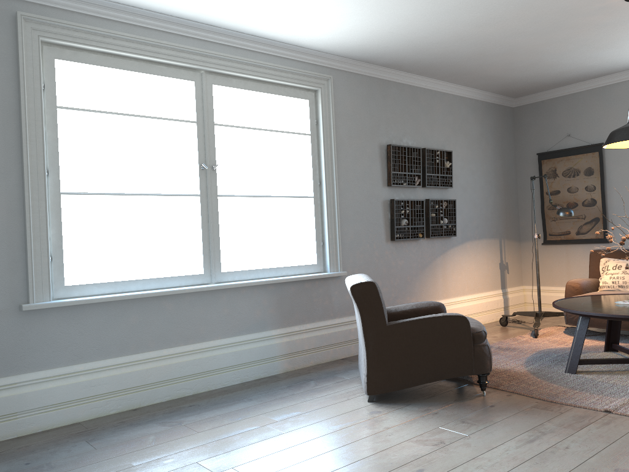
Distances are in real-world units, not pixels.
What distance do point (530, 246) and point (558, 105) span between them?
5.73ft

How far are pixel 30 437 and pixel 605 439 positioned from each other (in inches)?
125

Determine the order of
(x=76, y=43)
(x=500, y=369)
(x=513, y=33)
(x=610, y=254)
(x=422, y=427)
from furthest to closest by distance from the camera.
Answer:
(x=610, y=254)
(x=513, y=33)
(x=500, y=369)
(x=76, y=43)
(x=422, y=427)

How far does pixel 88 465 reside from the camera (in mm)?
2739

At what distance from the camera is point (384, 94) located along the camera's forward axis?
547 centimetres

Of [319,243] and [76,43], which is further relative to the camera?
[319,243]

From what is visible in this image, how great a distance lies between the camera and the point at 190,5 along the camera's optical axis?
3.77 metres

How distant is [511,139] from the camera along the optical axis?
6.97 metres

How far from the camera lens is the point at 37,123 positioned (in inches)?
133

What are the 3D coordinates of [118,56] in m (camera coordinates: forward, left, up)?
(3.81, 1.37, 1.23)

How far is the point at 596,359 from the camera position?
3.98 m

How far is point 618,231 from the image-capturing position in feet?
20.0

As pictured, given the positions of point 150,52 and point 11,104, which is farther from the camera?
point 150,52

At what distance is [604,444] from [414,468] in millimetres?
983

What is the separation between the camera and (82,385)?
3464 millimetres

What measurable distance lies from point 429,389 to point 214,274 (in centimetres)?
179

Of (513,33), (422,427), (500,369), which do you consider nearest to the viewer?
(422,427)

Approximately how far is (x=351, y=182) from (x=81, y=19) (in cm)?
260

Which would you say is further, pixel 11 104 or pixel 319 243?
pixel 319 243

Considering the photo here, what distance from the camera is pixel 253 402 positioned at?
368 cm

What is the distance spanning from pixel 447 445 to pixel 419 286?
9.85ft

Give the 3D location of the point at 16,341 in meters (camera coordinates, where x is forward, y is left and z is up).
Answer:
(3.28, 1.79, -0.65)

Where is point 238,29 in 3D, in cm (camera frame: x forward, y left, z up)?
(423, 59, 158)
